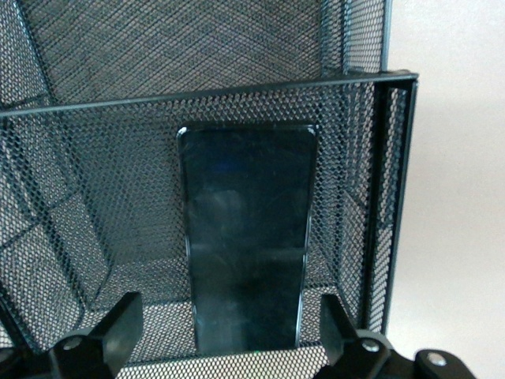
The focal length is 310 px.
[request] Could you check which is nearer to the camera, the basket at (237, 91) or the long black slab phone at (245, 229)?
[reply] Looking at the basket at (237, 91) and the long black slab phone at (245, 229), what sits nearer the lens is the basket.
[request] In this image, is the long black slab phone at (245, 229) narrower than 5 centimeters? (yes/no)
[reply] no
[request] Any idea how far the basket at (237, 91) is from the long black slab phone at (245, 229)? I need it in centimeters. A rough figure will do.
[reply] The direct distance between the basket at (237, 91) and the long black slab phone at (245, 229) works out to 8 centimeters.
